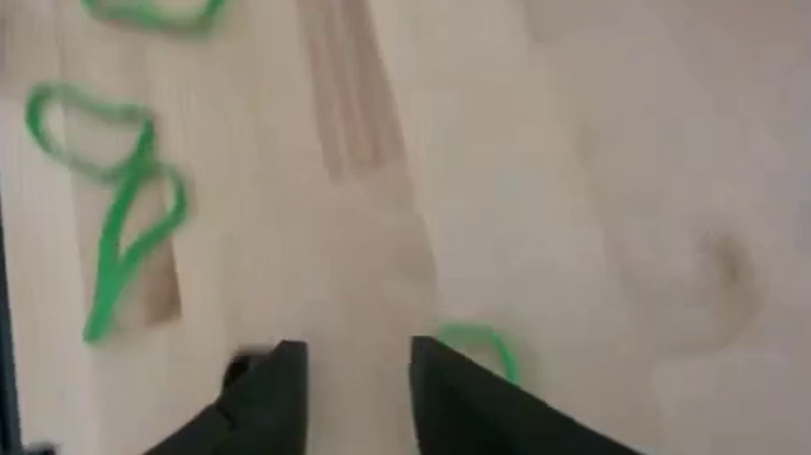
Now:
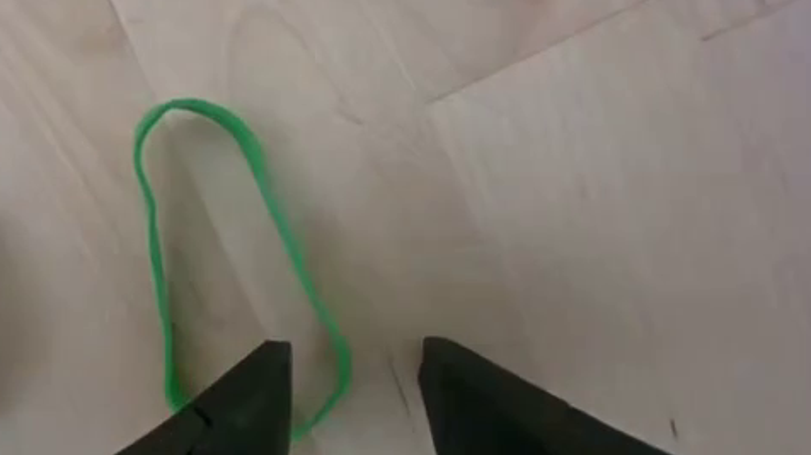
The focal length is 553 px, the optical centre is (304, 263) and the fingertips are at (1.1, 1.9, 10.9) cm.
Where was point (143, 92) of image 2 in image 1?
[441, 310]
